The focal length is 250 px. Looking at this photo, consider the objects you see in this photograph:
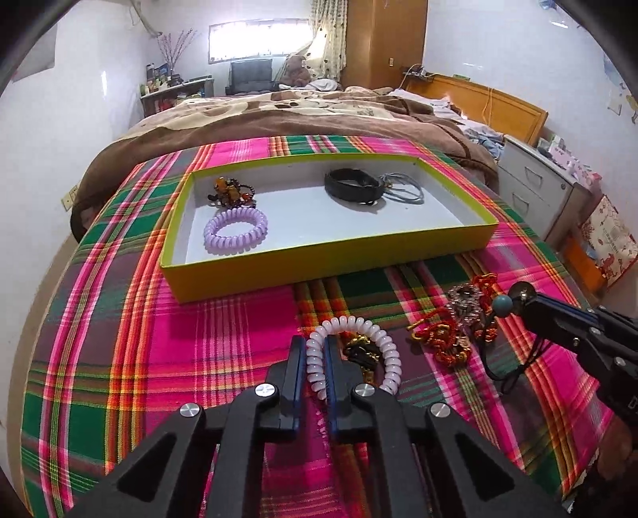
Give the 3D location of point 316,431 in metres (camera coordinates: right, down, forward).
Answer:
(0.000, 0.074, 0.102)

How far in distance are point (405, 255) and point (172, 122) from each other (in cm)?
92.9

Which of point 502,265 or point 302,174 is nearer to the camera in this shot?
point 502,265

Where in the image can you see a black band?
(353, 185)

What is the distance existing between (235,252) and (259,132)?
2.108 ft

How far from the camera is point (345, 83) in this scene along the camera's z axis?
2.076 m

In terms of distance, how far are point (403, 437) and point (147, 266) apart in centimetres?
20.4

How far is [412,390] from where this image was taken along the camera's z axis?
11.7 cm

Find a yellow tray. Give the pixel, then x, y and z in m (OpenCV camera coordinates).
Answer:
[319,271], at (0.002, -0.005, 0.160)

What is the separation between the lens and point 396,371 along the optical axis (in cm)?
11.5

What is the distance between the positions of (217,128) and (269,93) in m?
0.823

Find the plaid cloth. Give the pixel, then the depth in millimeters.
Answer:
[223,330], 137 millimeters

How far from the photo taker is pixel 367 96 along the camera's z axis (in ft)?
3.830

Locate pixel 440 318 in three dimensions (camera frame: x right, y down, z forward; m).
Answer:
(0.084, 0.027, 0.149)

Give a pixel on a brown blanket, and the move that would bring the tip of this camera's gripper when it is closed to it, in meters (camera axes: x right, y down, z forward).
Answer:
(278, 115), offset (-0.138, -0.637, 0.621)

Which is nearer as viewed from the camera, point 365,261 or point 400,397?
point 400,397

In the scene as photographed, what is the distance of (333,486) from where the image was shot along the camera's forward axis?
0.269 feet

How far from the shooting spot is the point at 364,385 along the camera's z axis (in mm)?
80

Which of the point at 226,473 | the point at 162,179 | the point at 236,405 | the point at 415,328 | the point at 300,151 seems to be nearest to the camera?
the point at 226,473

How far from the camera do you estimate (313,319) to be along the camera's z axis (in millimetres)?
147

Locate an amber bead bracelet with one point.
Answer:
[231, 193]

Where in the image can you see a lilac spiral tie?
(236, 230)

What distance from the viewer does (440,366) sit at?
0.415 ft
